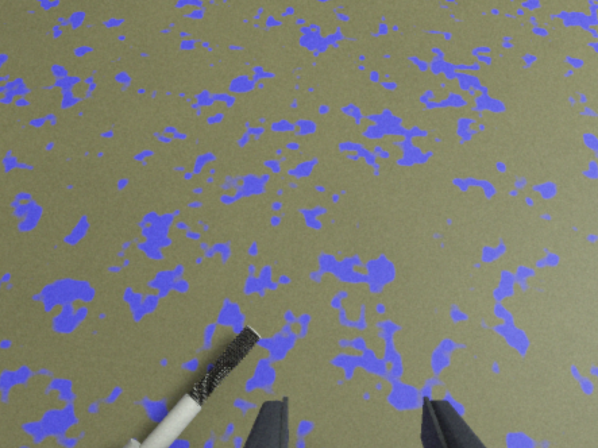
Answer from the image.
Which one is more distant from the lens: the point at 276,132 or the point at 474,362?
point at 276,132

Out of the point at 114,108 and the point at 331,410, which is closer in?
point at 331,410

Which one is more in the foreground, the point at 56,146 or the bolt at 184,409?
bolt at 184,409

